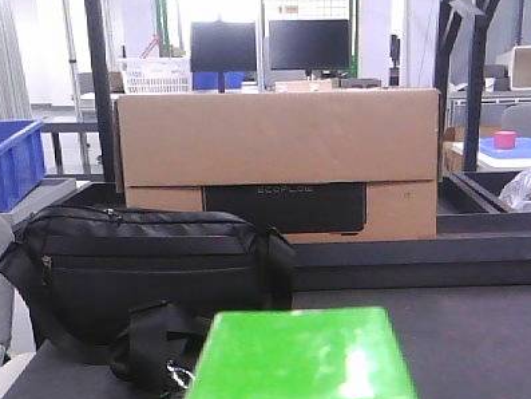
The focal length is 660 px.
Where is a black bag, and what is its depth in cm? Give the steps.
Pixel: (123, 287)
Endpoints: (22, 295), (289, 307)
Size in pixels = sqrt((289 - 22)^2 + (307 - 295)^2) = 267 px
True size: about 31.6 cm
Distance = focal length * true size / size in pixels = 660 * 31.6 / 267 = 78.1 cm
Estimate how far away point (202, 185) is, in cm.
92.3
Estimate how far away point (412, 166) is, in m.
0.93
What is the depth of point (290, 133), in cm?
91.0
